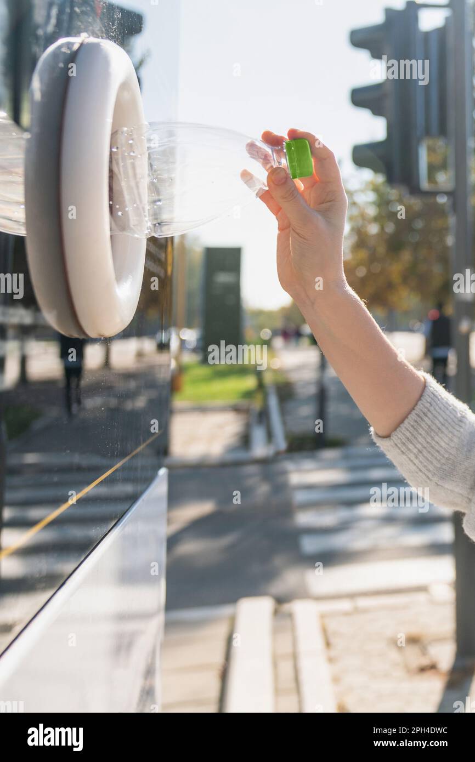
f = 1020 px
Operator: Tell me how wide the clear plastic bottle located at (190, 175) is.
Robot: 0.08m
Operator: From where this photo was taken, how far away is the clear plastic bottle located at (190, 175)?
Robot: 0.82m
